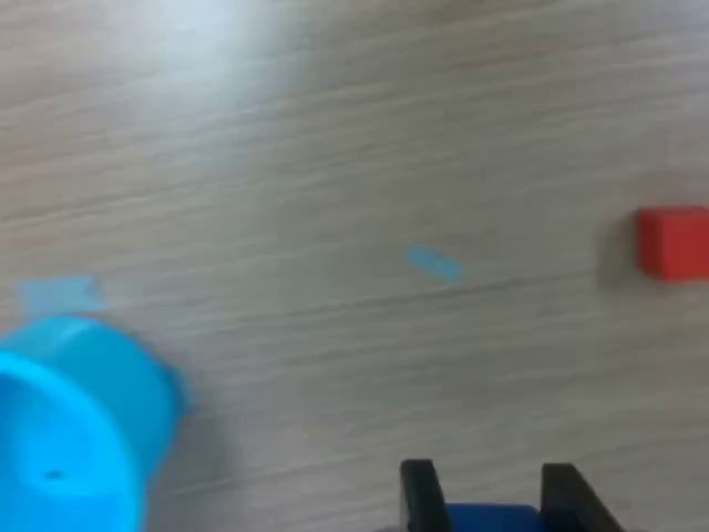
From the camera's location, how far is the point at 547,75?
0.264m

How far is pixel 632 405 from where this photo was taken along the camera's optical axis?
29.2 centimetres

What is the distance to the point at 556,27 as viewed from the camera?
260mm

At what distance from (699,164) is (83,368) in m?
0.243

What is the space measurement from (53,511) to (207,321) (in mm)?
101

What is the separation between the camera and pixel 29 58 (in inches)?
10.61

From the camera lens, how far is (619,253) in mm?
278

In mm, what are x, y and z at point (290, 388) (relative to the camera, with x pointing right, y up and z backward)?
(-27, -53, -296)

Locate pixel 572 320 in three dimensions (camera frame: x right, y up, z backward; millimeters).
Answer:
(91, -22, -285)

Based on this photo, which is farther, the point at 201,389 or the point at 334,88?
the point at 201,389

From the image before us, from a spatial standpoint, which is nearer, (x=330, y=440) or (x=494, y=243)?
(x=494, y=243)

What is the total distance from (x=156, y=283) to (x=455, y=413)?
140mm

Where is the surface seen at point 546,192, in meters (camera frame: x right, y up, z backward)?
(0.078, 0.031, -0.273)

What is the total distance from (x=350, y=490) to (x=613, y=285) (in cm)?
14.5

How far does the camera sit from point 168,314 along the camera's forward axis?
0.290 m

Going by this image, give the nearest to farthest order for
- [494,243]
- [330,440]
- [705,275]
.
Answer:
[705,275]
[494,243]
[330,440]

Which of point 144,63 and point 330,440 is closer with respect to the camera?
point 144,63

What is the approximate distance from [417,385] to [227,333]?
8.5 cm

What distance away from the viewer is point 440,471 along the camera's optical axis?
0.989ft

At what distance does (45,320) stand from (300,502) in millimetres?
135

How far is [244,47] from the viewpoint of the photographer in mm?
265

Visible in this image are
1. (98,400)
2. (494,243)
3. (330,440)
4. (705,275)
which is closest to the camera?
(98,400)

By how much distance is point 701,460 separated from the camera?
296 millimetres
